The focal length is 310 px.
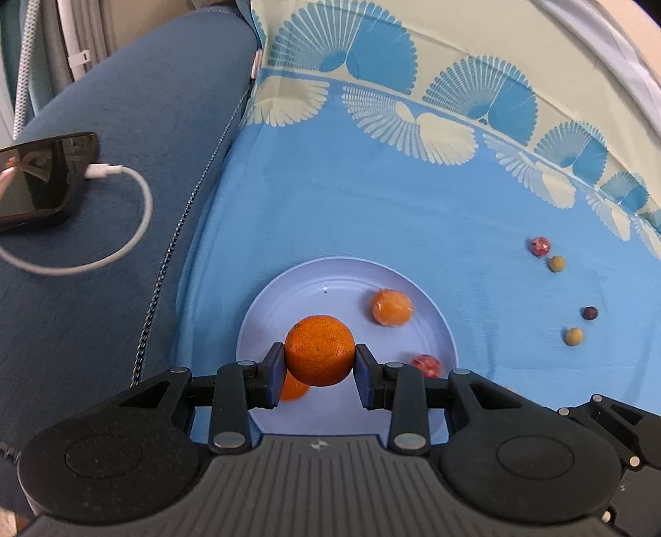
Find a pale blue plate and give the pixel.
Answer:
[314, 285]

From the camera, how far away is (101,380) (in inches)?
5.81

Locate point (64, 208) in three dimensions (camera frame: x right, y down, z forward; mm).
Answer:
(-139, -36, 119)

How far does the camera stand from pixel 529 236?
1.344 ft

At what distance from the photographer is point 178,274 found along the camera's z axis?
0.263 m

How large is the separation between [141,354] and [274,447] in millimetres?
187

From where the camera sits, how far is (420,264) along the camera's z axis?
0.346 m

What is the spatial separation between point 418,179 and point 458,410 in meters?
0.404

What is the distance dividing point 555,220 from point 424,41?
407mm

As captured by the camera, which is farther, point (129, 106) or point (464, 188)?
point (464, 188)

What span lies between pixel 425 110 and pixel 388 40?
0.513ft

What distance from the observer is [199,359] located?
236 millimetres

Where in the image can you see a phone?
[41,177]

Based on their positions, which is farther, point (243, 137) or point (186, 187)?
point (243, 137)

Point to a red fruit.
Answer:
(427, 364)

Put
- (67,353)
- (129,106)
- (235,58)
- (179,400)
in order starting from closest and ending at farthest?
(179,400) < (67,353) < (129,106) < (235,58)

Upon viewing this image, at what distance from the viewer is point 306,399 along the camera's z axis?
243mm

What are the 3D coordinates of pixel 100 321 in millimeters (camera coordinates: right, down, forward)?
(-137, 28, 153)

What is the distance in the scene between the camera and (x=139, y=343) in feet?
0.645

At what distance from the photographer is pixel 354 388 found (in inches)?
10.09
